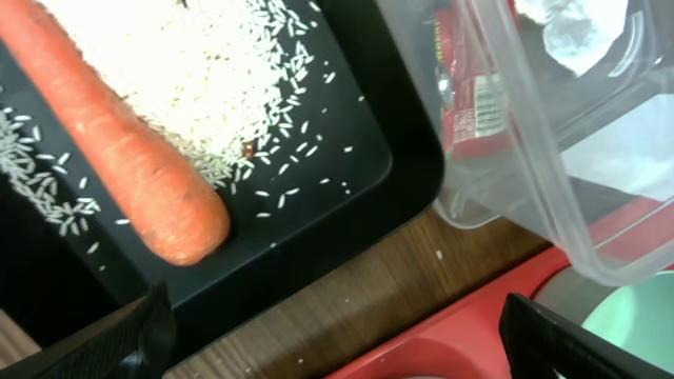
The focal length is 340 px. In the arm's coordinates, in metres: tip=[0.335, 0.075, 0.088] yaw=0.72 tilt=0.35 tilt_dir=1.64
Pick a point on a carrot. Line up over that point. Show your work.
Carrot: pixel (116, 147)
Spot straight below the gripper: (297, 221)
Offset right in the picture: about -0.075 m
Offset up in the picture: about 0.042 m
Picture right, in the arm's axes = (cos(yaw), sin(yaw)) = (cos(0.72), sin(0.72)) = (0.752, 0.659)
Picture up, in the arm's axes = (-sin(yaw), cos(yaw)) = (-0.659, 0.752)
Move = offset right * picture right + offset up * picture up = -0.075 * (0.752, 0.659) + 0.042 * (-0.659, 0.752) = (-0.084, -0.018) m
Target = tip + move = (0.335, 0.075) + (-0.084, -0.018) = (0.251, 0.057) m
Length of the move = sqrt((-0.084)^2 + (-0.018)^2) = 0.086 m
Already lined up (within 0.02 m)? 0.086 >= 0.02, so no
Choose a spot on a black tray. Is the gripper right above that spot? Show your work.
Black tray: pixel (348, 158)
Spot straight below the gripper: (297, 221)
Offset right in the picture: about 0.028 m
Offset up in the picture: about 0.035 m
Picture right, in the arm's axes = (cos(yaw), sin(yaw)) = (cos(0.72), sin(0.72)) = (0.752, 0.659)
Picture up, in the arm's axes = (-sin(yaw), cos(yaw)) = (-0.659, 0.752)
Move = offset right * picture right + offset up * picture up = 0.028 * (0.752, 0.659) + 0.035 * (-0.659, 0.752) = (-0.002, 0.045) m
Target = tip + move = (0.335, 0.075) + (-0.002, 0.045) = (0.333, 0.120) m
Length of the move = sqrt((-0.002)^2 + 0.045^2) = 0.045 m
Lined up (within 0.02 m)? 0.045 >= 0.02, so no
